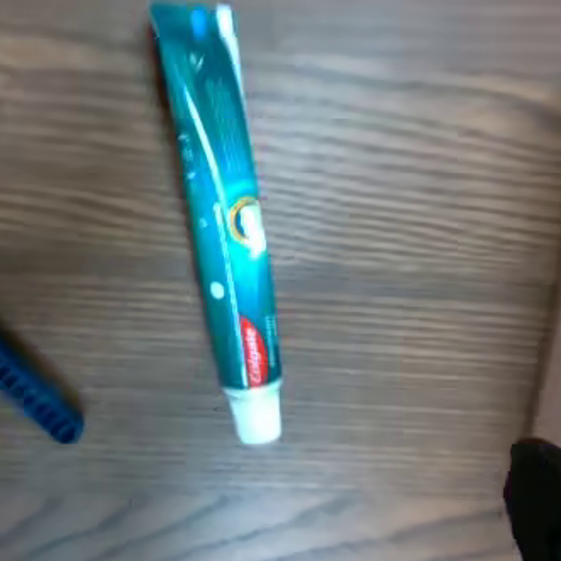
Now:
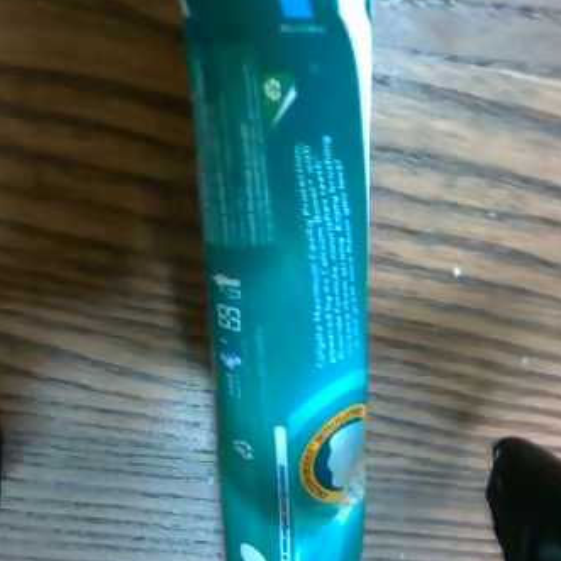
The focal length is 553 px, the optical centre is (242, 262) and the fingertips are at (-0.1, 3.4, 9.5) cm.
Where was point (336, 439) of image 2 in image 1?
[243, 211]
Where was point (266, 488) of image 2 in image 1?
[215, 242]
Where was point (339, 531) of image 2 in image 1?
[255, 263]
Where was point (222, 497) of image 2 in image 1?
[198, 262]
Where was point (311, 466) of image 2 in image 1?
[233, 223]
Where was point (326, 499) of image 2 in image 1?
[243, 241]
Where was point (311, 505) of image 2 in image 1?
[236, 243]
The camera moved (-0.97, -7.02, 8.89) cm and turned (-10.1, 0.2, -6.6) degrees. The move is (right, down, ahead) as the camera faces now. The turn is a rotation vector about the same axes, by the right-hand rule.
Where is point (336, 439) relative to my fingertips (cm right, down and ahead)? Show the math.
Match in image 1: (243, 211)
Lens distortion: small
With the camera's turn undone = (243, 211) rotated by (10.1, -0.2, 6.6) degrees = (253, 111)
Shift in y = 111 - 439 = -328 px
Pixels from centre = 111 - 262 = -151 px
Depth = (focal length * move down - pixels from centre * move ahead) / shift = (553 * (-7.02) - (-151) * 8.89) / (-328) = (-3882.06 - (-1342.39)) / (-328) = -2539.67 / (-328) = 7.7 cm
Right of the camera = (x - centre x) * depth / focal length = (336 - 242) * 7.7 / 553 = 1.3 cm
Down from the camera = (y - centre y) * depth / focal length = (439 - 262) * 7.7 / 553 = 2.5 cm
Offset = (right, down, depth) - fingertips = (1.3, 2.5, 7.7) - (-0.1, 3.4, 9.5) = (1.4, -0.9, -1.8) cm
Between the fingers? maybe
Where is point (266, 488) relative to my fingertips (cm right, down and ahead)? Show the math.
Match in image 1: (215, 242)
Lens distortion: small
With the camera's turn undone = (215, 242) rotated by (10.1, -0.2, 6.6) degrees = (221, 140)
Shift in y = 140 - 488 = -348 px
Pixels from centre = 140 - 262 = -122 px
Depth = (focal length * move down - pixels from centre * move ahead) / shift = (553 * (-7.02) - (-122) * 8.89) / (-348) = (-3882.06 - (-1084.58)) / (-348) = -2797.48 / (-348) = 8.0 cm
Right of the camera = (x - centre x) * depth / focal length = (266 - 242) * 8.0 / 553 = 0.3 cm
Down from the camera = (y - centre y) * depth / focal length = (488 - 262) * 8.0 / 553 = 3.3 cm
Offset = (right, down, depth) - fingertips = (0.3, 3.3, 8.0) - (-0.1, 3.4, 9.5) = (0.4, -0.1, -1.5) cm
Between the fingers? yes
